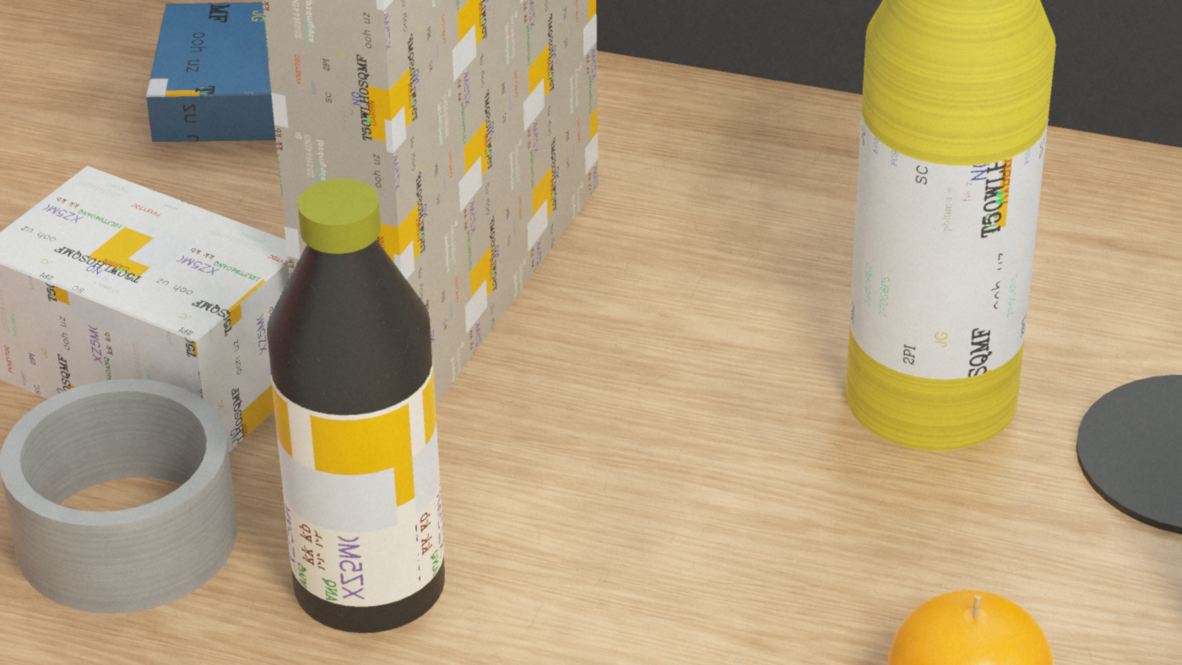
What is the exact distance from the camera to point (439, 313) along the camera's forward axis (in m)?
1.23

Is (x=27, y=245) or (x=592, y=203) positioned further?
(x=592, y=203)

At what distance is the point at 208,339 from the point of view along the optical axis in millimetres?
1181

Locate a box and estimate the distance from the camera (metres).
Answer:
(211, 74), 1.411 metres

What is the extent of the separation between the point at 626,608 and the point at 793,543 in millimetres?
80

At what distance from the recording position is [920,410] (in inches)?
47.59

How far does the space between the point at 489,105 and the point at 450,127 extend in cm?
4.0

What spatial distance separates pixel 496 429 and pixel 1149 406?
11.28 inches

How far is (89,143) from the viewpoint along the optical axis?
1.42 meters

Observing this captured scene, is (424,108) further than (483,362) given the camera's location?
No

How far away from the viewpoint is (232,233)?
1.23 metres

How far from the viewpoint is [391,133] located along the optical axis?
1133 millimetres

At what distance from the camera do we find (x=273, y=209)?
136.8 centimetres

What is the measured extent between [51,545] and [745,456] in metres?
0.30

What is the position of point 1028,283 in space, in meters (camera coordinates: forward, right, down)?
(1.195, 0.186, -0.021)

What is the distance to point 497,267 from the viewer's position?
1279 millimetres

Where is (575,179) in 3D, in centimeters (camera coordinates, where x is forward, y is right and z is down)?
(134.7, -0.7, -7.3)

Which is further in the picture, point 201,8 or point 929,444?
point 201,8
